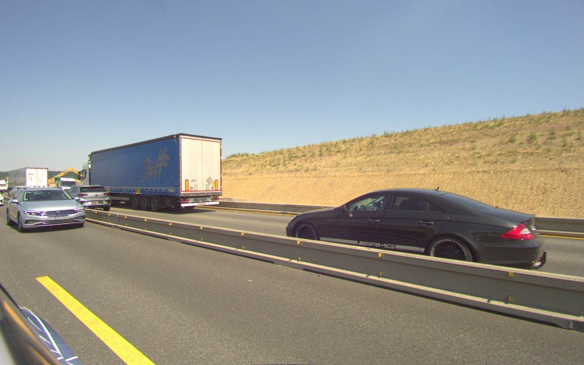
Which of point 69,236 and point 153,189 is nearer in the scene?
point 69,236

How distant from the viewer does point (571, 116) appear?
1561 inches

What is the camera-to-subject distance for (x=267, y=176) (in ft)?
185

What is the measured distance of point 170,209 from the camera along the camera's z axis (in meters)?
16.5

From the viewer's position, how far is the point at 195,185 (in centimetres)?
1506

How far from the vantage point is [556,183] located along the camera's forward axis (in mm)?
27589

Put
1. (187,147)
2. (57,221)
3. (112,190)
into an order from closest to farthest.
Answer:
(57,221) → (187,147) → (112,190)

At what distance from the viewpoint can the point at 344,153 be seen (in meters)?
57.2

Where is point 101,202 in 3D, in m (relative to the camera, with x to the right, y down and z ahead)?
(-10.25, 1.14, 16.73)

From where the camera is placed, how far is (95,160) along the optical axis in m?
23.3

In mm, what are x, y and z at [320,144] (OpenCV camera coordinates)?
(7207, -7708, 66109)

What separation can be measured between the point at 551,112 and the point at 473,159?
522 inches

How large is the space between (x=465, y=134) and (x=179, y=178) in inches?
1784

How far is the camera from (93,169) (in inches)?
929

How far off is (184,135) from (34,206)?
20.9ft

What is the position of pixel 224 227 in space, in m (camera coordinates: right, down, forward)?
(-2.21, 1.59, 10.70)

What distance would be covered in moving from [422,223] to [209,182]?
40.3 feet

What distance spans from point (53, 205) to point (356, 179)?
1421 inches

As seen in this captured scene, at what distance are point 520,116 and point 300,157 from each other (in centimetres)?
3720

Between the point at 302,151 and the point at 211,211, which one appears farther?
the point at 302,151

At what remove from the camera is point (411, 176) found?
37.6 metres

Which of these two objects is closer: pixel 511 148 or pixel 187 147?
pixel 187 147

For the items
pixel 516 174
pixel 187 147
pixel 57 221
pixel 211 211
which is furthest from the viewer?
pixel 516 174
